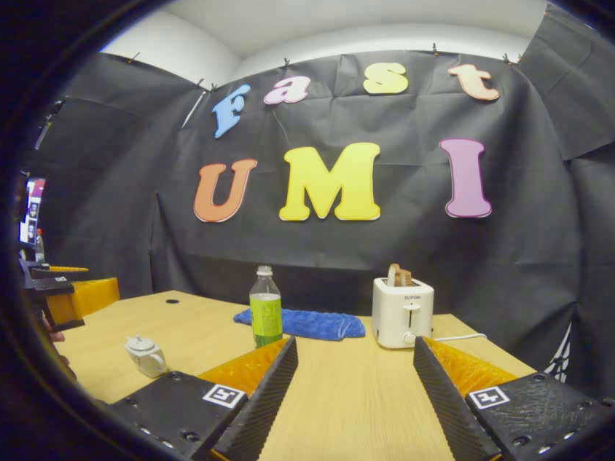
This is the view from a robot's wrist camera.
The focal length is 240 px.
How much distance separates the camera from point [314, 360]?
422 mm
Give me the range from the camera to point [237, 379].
87 mm
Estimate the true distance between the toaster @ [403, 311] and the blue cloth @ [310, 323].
282 mm
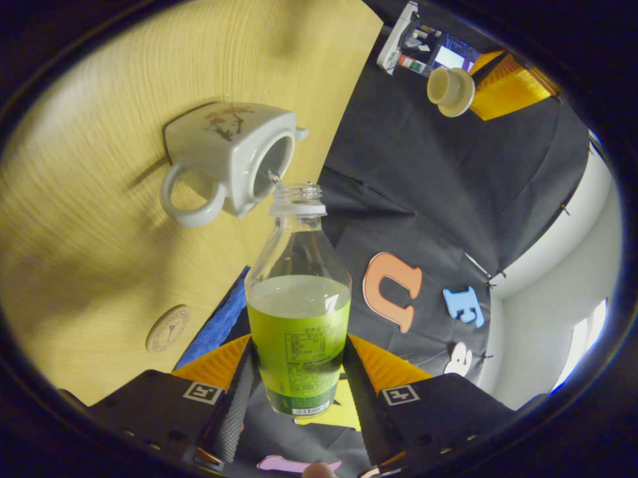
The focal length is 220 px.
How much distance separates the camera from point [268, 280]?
100 mm
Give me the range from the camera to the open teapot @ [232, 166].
88 mm
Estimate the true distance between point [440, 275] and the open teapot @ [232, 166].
1147 mm
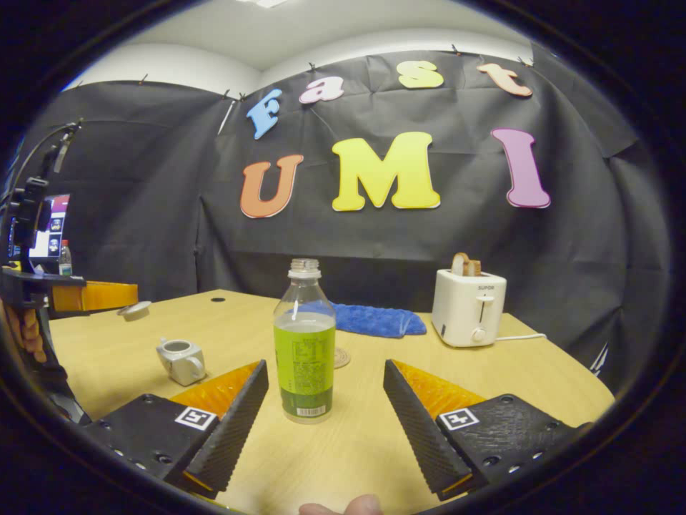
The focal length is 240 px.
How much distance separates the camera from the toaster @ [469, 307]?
393 mm
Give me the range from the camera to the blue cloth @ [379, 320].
562 mm
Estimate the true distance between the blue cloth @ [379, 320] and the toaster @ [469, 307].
241 mm
